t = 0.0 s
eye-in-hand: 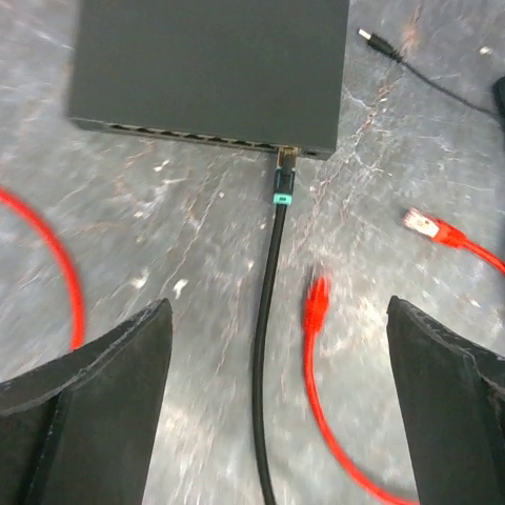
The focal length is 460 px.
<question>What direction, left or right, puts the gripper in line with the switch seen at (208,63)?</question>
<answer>left</answer>
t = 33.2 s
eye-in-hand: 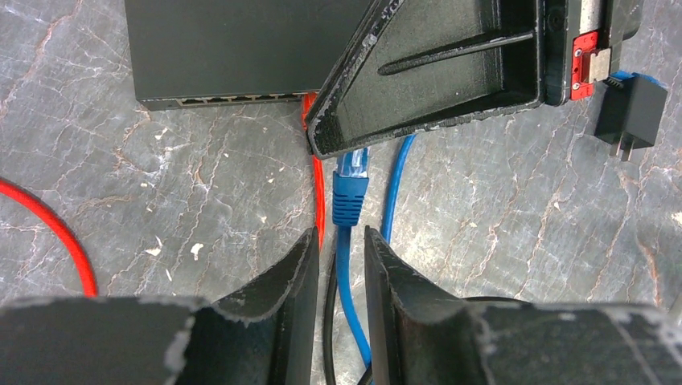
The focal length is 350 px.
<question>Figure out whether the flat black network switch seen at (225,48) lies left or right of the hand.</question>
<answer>left</answer>
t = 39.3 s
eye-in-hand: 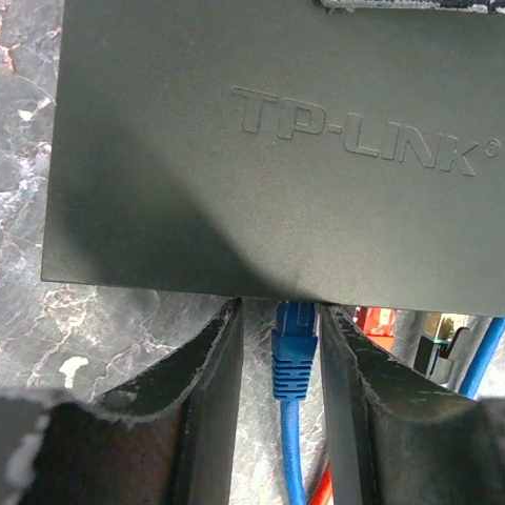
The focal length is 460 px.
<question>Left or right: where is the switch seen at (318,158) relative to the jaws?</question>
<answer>right</answer>
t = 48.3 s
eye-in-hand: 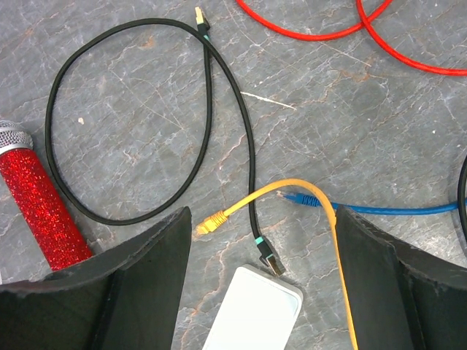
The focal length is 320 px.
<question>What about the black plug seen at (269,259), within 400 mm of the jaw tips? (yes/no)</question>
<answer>yes</answer>
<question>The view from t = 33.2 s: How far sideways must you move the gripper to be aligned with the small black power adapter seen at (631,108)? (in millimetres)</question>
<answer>right by 229 mm</answer>
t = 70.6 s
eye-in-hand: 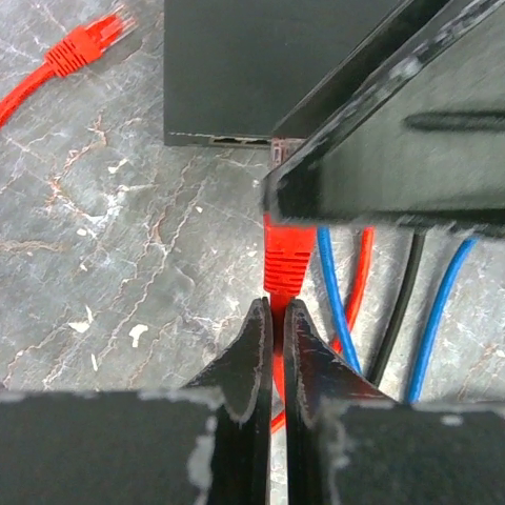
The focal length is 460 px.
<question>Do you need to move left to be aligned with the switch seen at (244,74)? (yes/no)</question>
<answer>yes</answer>
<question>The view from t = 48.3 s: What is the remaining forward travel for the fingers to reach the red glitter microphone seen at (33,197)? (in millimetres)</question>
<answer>119 mm</answer>
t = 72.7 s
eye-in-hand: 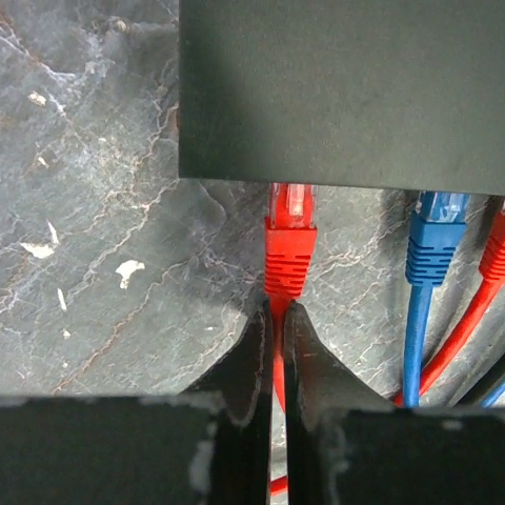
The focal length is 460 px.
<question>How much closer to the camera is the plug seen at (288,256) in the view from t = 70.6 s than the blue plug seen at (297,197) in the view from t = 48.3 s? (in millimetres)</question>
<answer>187 mm</answer>
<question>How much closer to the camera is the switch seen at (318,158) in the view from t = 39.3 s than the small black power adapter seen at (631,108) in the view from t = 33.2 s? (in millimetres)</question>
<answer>151 mm</answer>
